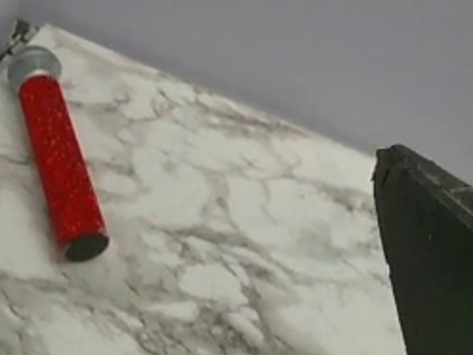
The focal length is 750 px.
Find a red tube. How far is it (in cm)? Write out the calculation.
Pixel: (60, 168)
Opposite edges: (32, 159), (78, 146)
Size in the image = √((78 − 32)² + (159 − 146)²) = 48 px
True size ≈ 4.0 cm
Distance from the camera = focal length × true size ÷ size in the image = 750 × 4.0 ÷ 48 = 62.5 cm
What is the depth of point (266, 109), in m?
0.833
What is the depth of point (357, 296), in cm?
65.1
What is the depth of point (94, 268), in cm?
59.5
